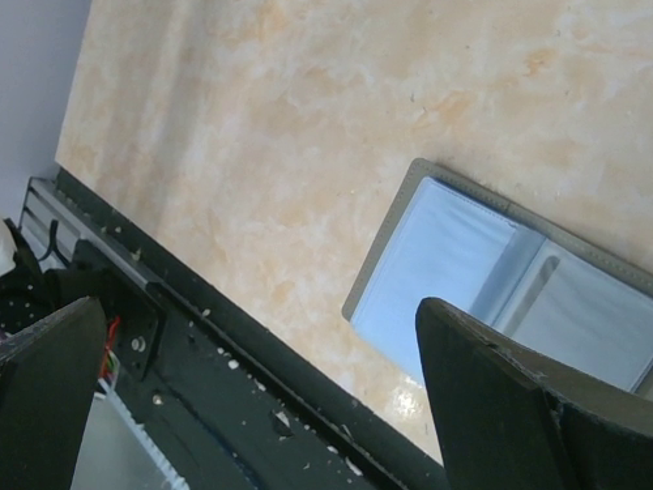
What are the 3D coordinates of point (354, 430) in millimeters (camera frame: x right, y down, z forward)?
(16, 113, 349)

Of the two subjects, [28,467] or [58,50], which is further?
[58,50]

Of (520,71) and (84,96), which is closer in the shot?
(520,71)

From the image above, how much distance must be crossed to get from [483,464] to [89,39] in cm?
69.2

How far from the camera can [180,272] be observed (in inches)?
19.28

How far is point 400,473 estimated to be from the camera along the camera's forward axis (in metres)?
0.325

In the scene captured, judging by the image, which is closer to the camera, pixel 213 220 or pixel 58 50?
pixel 213 220

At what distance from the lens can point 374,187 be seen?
13.66 inches

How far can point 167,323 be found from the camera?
0.485 metres

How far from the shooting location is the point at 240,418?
41.0 cm

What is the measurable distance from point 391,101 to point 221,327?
0.221 meters

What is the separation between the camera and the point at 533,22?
0.943 feet

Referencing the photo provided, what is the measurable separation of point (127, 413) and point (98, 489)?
0.096 m

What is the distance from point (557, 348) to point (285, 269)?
0.190 metres

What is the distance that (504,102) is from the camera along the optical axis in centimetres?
29.4

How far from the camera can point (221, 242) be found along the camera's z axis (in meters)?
0.445

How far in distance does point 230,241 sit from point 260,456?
159 millimetres

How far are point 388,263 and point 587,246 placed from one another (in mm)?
97

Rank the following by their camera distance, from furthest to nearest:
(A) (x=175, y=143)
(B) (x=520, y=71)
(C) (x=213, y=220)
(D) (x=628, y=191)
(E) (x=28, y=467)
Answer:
(A) (x=175, y=143) > (C) (x=213, y=220) > (B) (x=520, y=71) > (D) (x=628, y=191) > (E) (x=28, y=467)

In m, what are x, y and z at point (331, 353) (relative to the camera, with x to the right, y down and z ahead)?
(0.002, 0.068, 0.359)

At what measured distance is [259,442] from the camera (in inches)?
15.55

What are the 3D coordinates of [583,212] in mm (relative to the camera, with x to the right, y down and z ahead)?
(115, -15, 265)

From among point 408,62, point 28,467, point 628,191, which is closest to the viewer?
point 28,467
